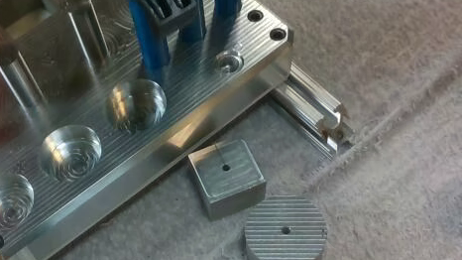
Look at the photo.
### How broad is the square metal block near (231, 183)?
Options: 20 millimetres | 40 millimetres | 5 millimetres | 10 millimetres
40 millimetres

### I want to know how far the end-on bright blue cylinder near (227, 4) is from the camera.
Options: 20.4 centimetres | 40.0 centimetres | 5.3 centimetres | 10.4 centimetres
40.0 centimetres

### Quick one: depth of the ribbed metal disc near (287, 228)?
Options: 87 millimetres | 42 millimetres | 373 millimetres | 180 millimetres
373 millimetres

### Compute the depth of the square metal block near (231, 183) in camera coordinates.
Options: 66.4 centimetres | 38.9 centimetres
38.9 centimetres

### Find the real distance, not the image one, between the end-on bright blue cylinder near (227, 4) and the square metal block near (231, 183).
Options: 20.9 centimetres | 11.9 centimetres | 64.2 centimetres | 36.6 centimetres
11.9 centimetres

